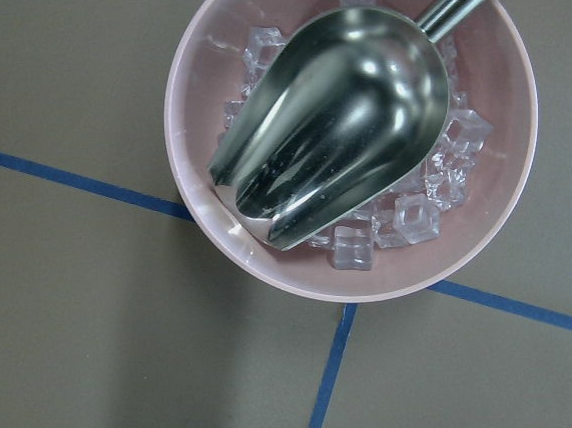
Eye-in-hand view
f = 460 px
Prompt: How far is the point at 490,25 from me, looking through this camera?
Response: Somewhere near 26.2 centimeters.

Prompt: Report the depth value at the point at 178,79.
Response: It's 25.5 centimeters away.

Prompt: Guess how far the point at 126,32 is from the lens.
Response: The point at 126,32 sits about 34.6 centimeters away.

Prompt: What's the depth of the point at 248,238 in this frame?
Response: Close to 27.8 centimeters.

Prompt: How far is the point at 109,116 from where the picture was taken?
Response: Approximately 34.7 centimeters.

Prompt: What's the camera-distance offset of the point at 243,384 beyond the point at 394,176?
Response: About 8.9 centimeters.

Prompt: Measure how far the point at 394,176 and the point at 109,116 are from each other.
Response: 21.8 centimeters

